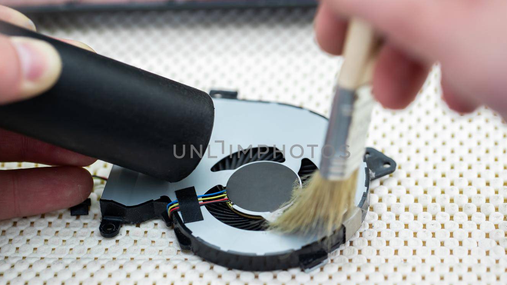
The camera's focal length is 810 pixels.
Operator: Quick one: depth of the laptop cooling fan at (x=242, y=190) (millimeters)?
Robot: Around 243 mm.
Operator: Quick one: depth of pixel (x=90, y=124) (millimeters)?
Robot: Around 223 mm.
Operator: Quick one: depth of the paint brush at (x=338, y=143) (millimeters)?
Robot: Around 211 mm.
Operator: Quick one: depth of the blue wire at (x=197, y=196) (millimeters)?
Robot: Around 244 mm.
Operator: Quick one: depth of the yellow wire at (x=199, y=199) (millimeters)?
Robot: Around 243 mm.
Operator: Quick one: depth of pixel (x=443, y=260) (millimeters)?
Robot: Around 236 mm.
